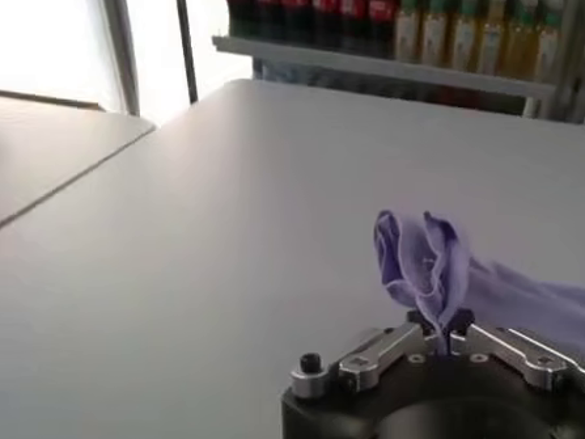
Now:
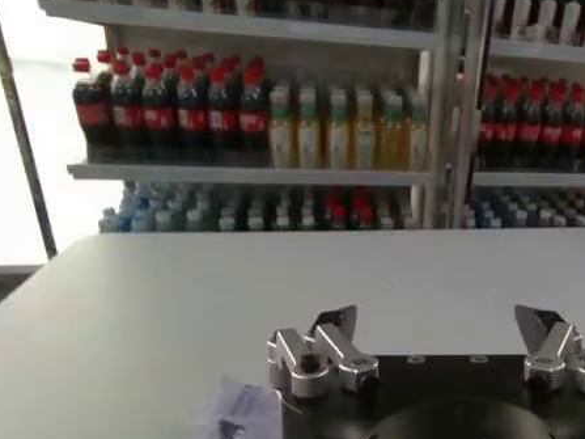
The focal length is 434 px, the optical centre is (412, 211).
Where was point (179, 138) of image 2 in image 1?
[311, 19]
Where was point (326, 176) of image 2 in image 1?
[444, 76]
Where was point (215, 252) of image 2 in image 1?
[350, 106]
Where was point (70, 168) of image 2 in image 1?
[214, 39]
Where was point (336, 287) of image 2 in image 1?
[467, 150]
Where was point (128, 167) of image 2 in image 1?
[264, 44]
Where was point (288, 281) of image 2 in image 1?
[420, 137]
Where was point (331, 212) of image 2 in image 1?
hidden
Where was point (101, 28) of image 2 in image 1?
out of view
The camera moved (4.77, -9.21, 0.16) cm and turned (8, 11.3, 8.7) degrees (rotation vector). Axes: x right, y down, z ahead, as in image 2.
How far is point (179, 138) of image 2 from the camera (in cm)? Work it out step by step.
In image 1: (311, 19)
Lens distortion: small
Corrected for the turn = (311, 19) rotated by (-8, -11.3, -8.7) degrees = (198, 101)
Parallax in y = 101 − 138 = -37 px
Pixels from centre = 101 − 211 = -110 px
Depth = (focal length × move down − pixels from centre × move ahead) ÷ parallax = (434 × (-9.21) − (-110) × 0.16) ÷ (-37) = (-3997.14 − (-17.6)) ÷ (-37) = -3979.54 ÷ (-37) = 107.6 cm
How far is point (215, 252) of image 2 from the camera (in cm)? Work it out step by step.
In image 1: (350, 106)
Lens distortion: small
Corrected for the turn = (350, 106) rotated by (-8, -11.3, -8.7) degrees = (250, 182)
Parallax in y = 182 − 252 = -70 px
Pixels from centre = 182 − 211 = -29 px
Depth = (focal length × move down − pixels from centre × move ahead) ÷ parallax = (434 × (-9.21) − (-29) × 0.16) ÷ (-70) = (-3997.14 − (-4.64)) ÷ (-70) = -3992.5 ÷ (-70) = 57.0 cm
